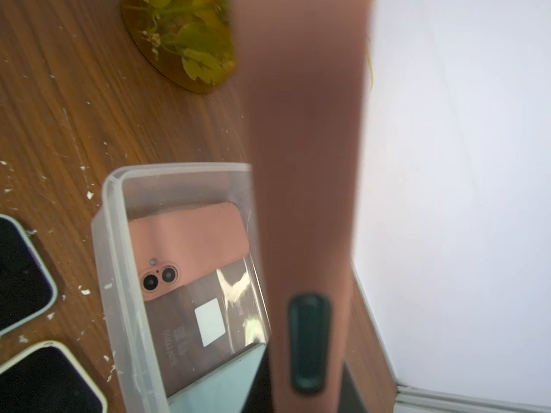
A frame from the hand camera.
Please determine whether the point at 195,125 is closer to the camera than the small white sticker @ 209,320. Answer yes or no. No.
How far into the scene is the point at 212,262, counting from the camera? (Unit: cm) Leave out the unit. 32
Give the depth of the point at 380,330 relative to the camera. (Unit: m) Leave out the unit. 0.61
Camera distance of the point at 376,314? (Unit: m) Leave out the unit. 0.60
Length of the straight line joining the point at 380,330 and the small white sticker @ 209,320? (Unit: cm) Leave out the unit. 48
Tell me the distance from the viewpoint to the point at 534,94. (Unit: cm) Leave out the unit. 35
